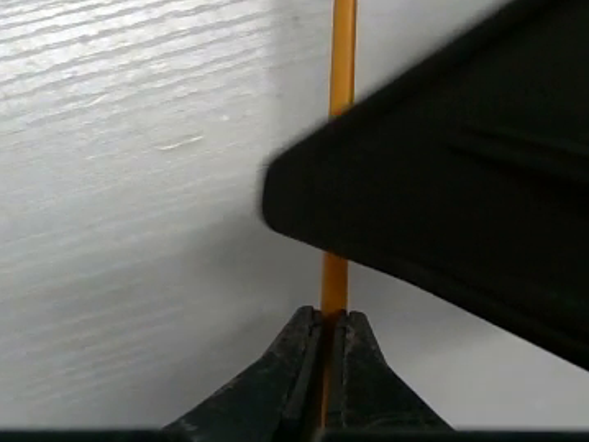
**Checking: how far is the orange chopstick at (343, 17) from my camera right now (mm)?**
approx. 142 mm

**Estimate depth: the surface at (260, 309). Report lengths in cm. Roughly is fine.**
approx. 18 cm

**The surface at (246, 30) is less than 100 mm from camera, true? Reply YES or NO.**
NO

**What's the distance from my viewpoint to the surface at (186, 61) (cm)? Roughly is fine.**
approx. 17 cm

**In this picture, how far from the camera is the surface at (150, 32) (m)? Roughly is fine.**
approx. 0.17 m

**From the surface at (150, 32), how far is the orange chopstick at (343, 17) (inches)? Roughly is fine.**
approx. 2 in

